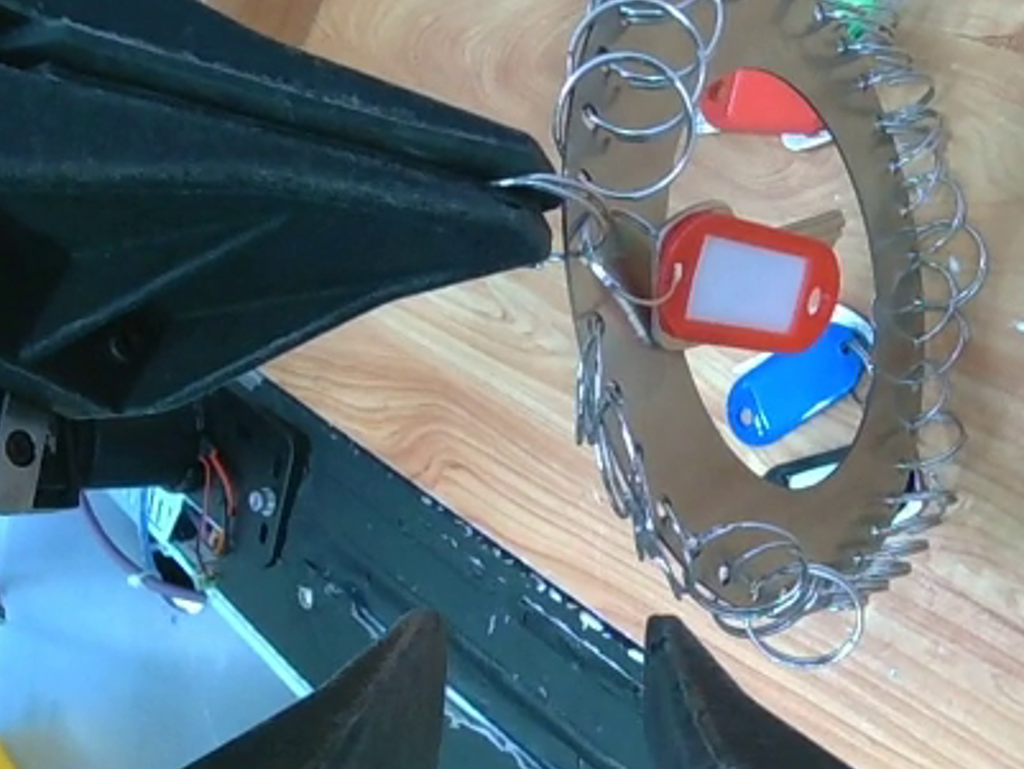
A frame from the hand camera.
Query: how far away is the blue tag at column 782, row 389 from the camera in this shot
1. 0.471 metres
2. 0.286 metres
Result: 2. 0.286 metres
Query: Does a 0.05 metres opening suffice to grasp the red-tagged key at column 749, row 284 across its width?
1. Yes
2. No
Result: 1. Yes
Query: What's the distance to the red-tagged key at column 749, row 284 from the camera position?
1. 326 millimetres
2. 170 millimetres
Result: 2. 170 millimetres
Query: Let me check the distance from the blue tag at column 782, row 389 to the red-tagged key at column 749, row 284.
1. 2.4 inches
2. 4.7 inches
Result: 2. 4.7 inches
